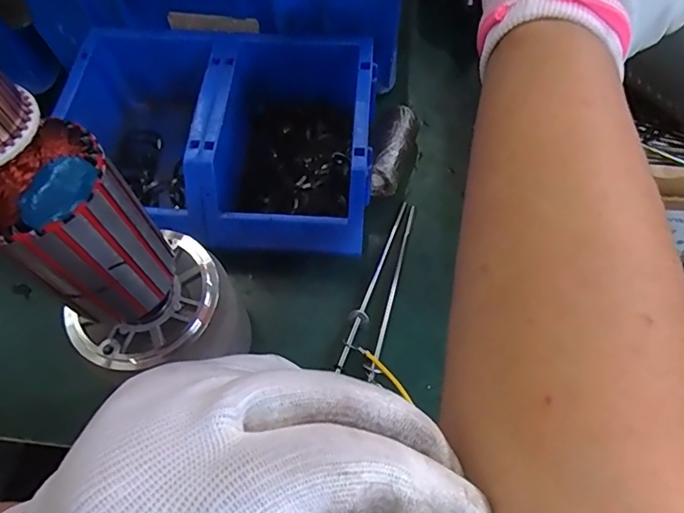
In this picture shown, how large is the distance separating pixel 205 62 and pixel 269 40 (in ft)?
0.166

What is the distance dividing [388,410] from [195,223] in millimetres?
248

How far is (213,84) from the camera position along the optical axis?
34.9 cm

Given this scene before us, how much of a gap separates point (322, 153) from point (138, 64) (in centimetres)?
16.4

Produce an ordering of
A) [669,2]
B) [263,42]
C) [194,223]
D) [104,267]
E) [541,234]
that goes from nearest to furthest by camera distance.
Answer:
1. [541,234]
2. [104,267]
3. [669,2]
4. [194,223]
5. [263,42]

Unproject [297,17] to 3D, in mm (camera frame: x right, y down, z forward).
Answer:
(-32, -172, 358)

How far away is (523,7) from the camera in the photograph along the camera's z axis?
187mm

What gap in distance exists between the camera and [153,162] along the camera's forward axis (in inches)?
15.92

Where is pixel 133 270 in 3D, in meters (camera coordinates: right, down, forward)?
(-0.086, 0.006, 0.206)

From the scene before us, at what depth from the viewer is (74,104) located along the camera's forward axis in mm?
361

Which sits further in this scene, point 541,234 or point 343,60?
point 343,60

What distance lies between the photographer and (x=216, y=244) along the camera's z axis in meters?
0.337

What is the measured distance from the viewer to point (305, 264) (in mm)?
351

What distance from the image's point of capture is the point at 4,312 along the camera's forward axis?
1.210 ft

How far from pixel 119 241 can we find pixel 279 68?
9.26 inches

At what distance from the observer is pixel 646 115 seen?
1.196 feet

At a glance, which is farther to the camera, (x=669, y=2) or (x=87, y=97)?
(x=87, y=97)

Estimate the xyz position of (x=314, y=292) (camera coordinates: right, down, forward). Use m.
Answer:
(-0.019, 0.026, 0.352)

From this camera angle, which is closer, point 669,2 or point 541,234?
point 541,234

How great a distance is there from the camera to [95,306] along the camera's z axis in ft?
0.690

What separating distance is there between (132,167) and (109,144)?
0.027 m

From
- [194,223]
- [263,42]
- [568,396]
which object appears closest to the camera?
[568,396]

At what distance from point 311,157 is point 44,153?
252 mm
